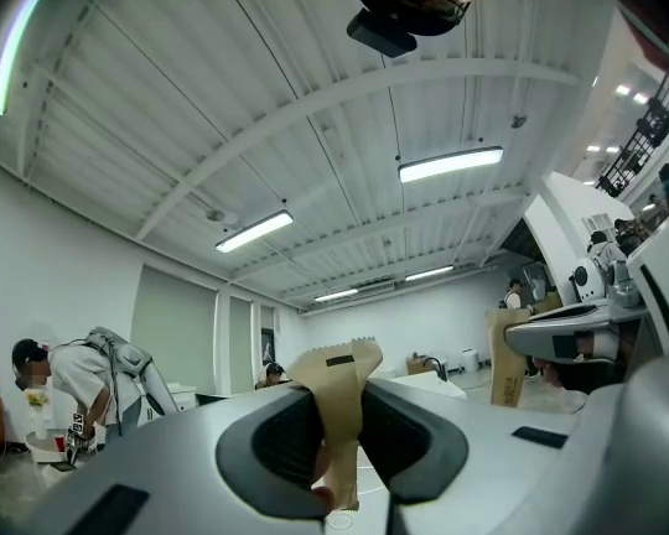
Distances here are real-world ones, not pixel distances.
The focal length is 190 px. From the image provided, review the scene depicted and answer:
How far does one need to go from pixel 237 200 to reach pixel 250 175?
0.41 m

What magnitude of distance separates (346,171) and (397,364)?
178.20 inches

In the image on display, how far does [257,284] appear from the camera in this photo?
4.18m

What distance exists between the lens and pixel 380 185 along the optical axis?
7.119ft

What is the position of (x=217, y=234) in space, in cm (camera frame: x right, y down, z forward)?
(-171.4, -51.0, 251.9)

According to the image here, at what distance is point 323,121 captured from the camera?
1.44m

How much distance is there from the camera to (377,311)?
16.106 ft

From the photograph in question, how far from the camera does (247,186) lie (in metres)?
1.92

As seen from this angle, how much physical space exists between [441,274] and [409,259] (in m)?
1.28

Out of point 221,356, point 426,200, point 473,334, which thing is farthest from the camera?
point 473,334

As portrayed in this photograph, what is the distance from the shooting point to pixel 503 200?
7.241ft

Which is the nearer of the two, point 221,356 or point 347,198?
point 347,198

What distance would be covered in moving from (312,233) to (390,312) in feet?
10.40

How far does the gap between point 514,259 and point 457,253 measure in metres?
2.28

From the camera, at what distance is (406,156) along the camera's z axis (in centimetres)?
182.2

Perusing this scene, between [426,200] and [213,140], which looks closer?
[213,140]

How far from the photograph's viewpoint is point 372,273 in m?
4.33

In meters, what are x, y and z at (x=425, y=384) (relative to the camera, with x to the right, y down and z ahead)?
(1.028, 1.304, 1.730)

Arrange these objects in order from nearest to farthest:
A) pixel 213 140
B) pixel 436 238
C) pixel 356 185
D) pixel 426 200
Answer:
pixel 213 140 < pixel 356 185 < pixel 426 200 < pixel 436 238

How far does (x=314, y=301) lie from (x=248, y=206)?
11.726 feet

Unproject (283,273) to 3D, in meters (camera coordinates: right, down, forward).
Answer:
(-1.100, 0.111, 3.938)

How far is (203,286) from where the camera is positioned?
122.73 inches

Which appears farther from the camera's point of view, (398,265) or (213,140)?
(398,265)
